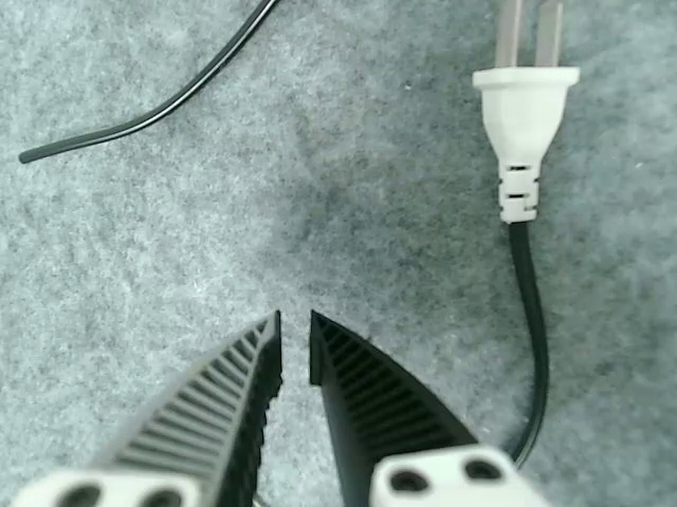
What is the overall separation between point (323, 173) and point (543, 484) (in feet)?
0.357

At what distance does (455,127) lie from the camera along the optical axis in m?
0.134

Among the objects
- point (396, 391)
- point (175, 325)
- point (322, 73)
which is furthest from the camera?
point (175, 325)

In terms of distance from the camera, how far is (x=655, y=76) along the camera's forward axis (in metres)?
0.119

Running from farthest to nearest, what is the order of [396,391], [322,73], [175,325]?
[175,325]
[322,73]
[396,391]

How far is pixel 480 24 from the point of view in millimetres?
130

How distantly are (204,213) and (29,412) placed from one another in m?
0.110

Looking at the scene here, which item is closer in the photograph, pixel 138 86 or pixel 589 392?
pixel 589 392

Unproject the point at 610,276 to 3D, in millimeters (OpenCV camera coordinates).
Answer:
(72, 6, 125)

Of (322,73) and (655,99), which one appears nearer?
(655,99)

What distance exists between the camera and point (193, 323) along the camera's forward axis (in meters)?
0.162

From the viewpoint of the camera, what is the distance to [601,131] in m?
0.124

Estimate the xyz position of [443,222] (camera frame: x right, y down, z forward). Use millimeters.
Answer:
(31, -9, 137)

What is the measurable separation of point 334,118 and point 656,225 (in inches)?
3.58

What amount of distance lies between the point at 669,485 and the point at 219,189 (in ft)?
0.503

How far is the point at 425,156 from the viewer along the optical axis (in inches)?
5.39

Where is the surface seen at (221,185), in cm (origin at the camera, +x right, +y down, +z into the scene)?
(-3.7, -2.2, 15.6)

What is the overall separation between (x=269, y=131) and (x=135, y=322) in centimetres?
8.2

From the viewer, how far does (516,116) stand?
11.8 cm

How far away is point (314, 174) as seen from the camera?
147mm

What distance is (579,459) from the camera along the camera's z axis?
0.131 m

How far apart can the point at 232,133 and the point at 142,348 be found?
0.266ft

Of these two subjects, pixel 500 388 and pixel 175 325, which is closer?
pixel 500 388
